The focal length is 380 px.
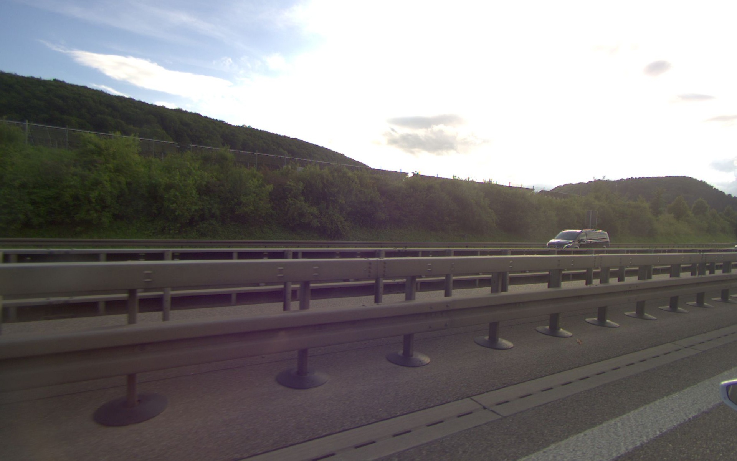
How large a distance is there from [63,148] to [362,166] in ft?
80.0

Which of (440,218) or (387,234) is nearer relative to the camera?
(387,234)

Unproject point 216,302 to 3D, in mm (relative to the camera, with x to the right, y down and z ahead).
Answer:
(-1769, 759, 4307)

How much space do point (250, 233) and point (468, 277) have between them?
20.8m

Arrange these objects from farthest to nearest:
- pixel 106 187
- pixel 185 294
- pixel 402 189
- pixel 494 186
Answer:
pixel 494 186, pixel 402 189, pixel 106 187, pixel 185 294

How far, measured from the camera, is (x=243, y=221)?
25992 millimetres

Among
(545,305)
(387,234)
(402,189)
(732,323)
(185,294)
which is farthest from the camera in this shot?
(402,189)

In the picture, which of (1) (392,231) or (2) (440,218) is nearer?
(1) (392,231)

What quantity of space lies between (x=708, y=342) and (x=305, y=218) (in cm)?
2315

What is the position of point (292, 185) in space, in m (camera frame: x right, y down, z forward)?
(-5.62, -3.28, 27.06)

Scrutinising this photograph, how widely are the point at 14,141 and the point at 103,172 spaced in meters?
6.53

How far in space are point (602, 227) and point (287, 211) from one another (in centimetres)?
4437

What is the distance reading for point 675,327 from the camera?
603 cm

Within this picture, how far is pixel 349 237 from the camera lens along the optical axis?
28.2m

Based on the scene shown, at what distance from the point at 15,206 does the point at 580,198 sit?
56.0m

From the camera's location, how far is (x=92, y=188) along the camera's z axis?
66.8 ft

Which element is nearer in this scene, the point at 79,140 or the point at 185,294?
the point at 185,294

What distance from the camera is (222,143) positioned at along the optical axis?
28.5 m

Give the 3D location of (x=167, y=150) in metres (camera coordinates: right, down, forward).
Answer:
(-16.63, -6.49, 30.86)

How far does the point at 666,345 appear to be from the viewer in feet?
16.9

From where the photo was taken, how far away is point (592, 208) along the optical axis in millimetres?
43213

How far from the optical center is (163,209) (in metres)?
22.5

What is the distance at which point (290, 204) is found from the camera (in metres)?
25.8
